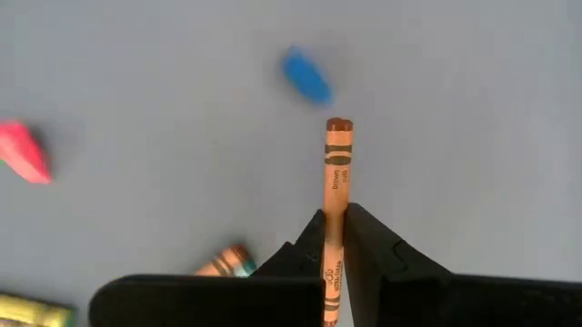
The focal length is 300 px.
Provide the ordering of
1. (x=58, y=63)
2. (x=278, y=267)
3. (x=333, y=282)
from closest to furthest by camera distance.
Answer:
(x=278, y=267)
(x=333, y=282)
(x=58, y=63)

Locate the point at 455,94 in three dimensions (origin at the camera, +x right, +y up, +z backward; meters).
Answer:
(0.072, 0.032, -0.131)

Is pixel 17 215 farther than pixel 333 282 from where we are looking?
Yes

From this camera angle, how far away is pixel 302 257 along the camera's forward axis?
65 mm

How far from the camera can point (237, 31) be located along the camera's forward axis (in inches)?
4.71

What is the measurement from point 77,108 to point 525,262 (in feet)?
0.74

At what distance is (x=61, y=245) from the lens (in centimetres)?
13.6

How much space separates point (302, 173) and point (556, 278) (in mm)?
149

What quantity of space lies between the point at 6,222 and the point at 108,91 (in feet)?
0.26

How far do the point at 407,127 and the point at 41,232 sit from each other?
0.572 feet

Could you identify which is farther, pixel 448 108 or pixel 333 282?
pixel 448 108

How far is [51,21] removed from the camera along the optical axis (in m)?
0.12

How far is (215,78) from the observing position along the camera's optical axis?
123 millimetres

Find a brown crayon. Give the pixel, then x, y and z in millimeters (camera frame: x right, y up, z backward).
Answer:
[336,185], at (14, -6, -95)

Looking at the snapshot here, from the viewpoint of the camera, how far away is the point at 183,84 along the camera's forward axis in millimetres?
123

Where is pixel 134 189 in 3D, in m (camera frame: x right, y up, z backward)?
(-0.072, -0.010, -0.132)

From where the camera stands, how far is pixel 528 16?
12.5 centimetres

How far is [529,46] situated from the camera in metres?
0.13
